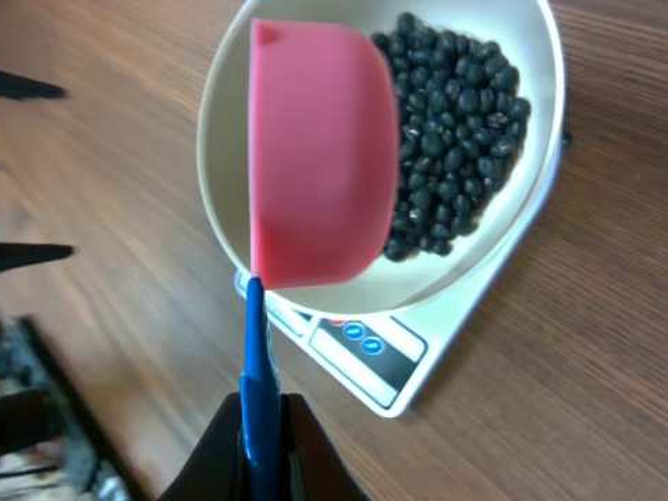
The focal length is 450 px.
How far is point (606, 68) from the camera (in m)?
0.217
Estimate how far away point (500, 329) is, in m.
0.249
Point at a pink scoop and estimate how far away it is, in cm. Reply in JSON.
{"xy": [323, 127], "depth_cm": 11.3}
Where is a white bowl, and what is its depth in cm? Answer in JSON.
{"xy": [394, 285], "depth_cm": 21.9}
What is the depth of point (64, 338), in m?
0.551
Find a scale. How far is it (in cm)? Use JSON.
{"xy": [379, 352], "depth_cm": 27.3}
